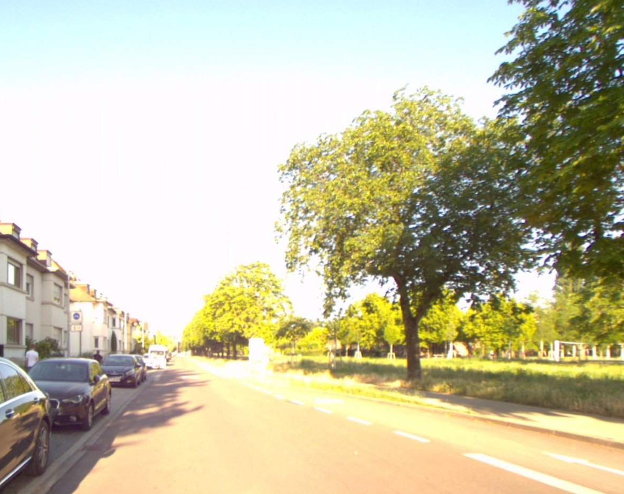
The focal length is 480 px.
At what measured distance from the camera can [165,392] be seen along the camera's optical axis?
1807 centimetres

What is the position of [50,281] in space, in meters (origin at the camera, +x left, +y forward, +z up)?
(17.22, 29.35, -1.84)

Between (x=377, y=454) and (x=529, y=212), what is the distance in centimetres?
808

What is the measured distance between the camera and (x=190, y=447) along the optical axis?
7639 mm

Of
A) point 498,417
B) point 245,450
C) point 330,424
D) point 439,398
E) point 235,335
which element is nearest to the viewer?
point 245,450

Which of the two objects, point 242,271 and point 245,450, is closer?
point 245,450

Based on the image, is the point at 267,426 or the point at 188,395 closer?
the point at 267,426

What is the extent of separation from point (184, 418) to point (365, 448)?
5.06 metres

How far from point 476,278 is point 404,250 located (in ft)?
11.3

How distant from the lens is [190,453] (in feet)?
23.7

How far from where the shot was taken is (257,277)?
5610 cm

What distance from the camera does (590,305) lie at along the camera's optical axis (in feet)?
128

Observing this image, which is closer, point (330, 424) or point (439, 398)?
point (330, 424)

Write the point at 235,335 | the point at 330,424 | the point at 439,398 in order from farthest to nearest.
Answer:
the point at 235,335 → the point at 439,398 → the point at 330,424

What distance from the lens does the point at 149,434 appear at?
8863 mm

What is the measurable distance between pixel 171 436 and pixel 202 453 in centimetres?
171

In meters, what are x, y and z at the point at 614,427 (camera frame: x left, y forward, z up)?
(-5.30, 9.97, -3.36)

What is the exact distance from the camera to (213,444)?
7982 millimetres

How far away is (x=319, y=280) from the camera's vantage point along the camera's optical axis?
19.2 m

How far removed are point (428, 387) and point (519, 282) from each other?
4.53m

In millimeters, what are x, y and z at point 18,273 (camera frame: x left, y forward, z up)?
(15801, 23591, -1059)

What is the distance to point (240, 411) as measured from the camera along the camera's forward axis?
12466mm

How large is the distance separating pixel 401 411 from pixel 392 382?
7.54 m
